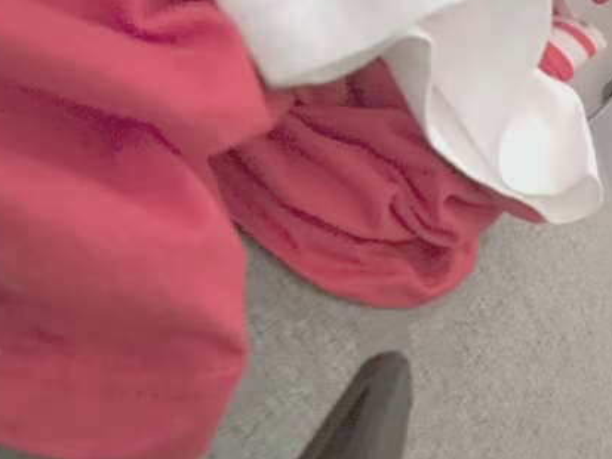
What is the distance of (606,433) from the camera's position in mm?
256

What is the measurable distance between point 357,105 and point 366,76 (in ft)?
0.036

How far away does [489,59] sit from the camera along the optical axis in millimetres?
147

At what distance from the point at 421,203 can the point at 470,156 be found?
0.017 metres

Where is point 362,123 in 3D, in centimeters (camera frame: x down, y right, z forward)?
(-2.2, 1.2, 15.8)

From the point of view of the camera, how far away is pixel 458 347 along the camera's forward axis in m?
0.204

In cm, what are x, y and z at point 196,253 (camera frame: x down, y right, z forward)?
(0.4, -1.5, 12.0)

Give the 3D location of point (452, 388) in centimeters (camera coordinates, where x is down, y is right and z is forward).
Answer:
(4.3, 3.9, 19.6)

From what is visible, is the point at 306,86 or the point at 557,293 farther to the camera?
the point at 557,293

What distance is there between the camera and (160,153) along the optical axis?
0.405ft

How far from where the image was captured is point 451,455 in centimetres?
18.6

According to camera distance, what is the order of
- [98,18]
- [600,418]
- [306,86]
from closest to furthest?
[98,18], [306,86], [600,418]

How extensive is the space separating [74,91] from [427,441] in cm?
11.7

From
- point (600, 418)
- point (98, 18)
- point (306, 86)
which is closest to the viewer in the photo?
point (98, 18)

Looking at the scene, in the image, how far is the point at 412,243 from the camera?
0.620ft

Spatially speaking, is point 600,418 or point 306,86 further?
point 600,418

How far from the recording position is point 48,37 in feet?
0.347

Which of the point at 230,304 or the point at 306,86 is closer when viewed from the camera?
the point at 230,304

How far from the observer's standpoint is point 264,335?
0.160 meters

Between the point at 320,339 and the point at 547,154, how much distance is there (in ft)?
0.225

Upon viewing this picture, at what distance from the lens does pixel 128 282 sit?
115 mm
